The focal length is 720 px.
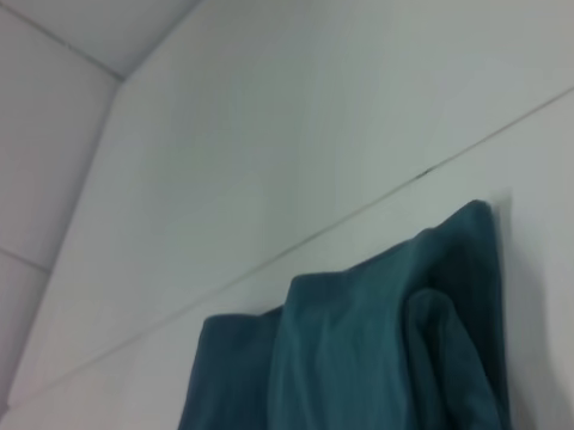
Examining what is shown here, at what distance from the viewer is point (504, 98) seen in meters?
0.43

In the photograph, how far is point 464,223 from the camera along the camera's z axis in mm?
393

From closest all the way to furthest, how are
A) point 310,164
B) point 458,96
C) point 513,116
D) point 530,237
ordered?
point 530,237 < point 513,116 < point 458,96 < point 310,164

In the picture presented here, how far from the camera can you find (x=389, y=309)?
34.1cm

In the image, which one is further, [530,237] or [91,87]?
[91,87]

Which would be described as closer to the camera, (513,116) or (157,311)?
(513,116)

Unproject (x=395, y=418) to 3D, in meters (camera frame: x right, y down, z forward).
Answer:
(0.046, 0.087, 0.309)

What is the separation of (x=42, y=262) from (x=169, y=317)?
1.574 ft

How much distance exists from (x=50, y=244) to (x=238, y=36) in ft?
1.44

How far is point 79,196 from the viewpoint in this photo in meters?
1.15

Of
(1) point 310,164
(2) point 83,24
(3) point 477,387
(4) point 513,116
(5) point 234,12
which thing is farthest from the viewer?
(2) point 83,24

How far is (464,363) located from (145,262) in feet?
1.68

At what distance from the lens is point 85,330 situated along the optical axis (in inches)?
32.40

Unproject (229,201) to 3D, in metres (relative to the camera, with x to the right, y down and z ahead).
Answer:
(-0.054, -0.013, 0.679)

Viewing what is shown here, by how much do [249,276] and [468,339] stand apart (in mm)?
268

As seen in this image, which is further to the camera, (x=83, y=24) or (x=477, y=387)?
(x=83, y=24)

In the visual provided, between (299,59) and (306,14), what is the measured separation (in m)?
0.07

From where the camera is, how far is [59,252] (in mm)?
1090

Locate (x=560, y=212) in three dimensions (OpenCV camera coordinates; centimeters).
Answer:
(13.3, -0.1, 35.3)

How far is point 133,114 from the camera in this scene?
3.687ft

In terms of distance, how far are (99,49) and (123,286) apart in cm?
56.4

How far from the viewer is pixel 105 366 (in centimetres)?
72.8

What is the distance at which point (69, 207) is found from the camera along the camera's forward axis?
1.13 metres
